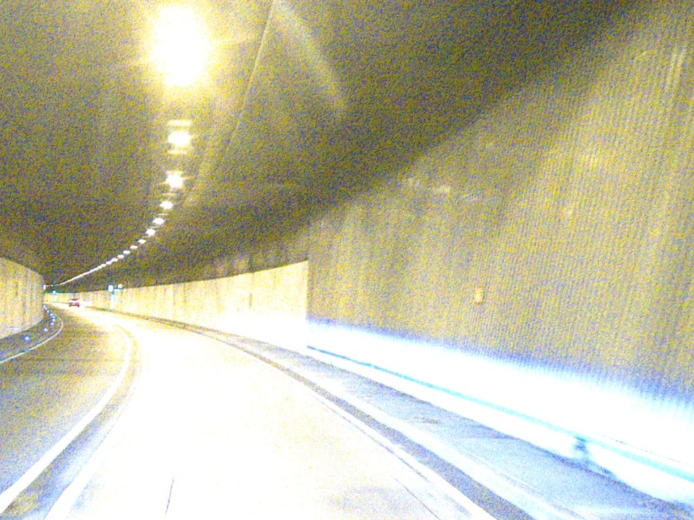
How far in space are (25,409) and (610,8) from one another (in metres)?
9.88

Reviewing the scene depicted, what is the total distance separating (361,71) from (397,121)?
13.2ft

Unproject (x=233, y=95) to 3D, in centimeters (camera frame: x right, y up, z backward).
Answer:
(-195, 268, -1952)

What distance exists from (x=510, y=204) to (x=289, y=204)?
24344 mm

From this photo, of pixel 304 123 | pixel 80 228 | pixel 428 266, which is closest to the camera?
pixel 428 266

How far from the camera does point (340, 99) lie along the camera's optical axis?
19.2 metres

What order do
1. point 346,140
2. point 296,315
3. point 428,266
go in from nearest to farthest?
point 428,266 → point 346,140 → point 296,315

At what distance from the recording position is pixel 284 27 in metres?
14.3

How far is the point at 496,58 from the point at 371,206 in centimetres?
922

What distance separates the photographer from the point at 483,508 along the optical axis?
8.79 metres

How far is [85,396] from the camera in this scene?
1852cm

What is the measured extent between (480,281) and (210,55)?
4683mm

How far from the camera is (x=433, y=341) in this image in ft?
56.8

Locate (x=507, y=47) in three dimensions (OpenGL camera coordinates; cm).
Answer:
(189, 240, -1381)

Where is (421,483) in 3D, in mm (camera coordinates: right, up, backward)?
(649, -1880, -10042)

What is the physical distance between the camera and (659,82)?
9240 mm

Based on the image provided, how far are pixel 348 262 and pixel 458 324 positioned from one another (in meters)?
10.5

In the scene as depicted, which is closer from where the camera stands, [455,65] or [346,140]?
[455,65]

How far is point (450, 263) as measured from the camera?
16.4 metres

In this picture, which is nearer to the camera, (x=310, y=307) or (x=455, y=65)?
(x=455, y=65)

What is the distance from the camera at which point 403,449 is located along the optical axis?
12.2 meters

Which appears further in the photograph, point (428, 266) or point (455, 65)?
point (428, 266)

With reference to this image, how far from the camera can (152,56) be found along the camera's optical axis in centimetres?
1634
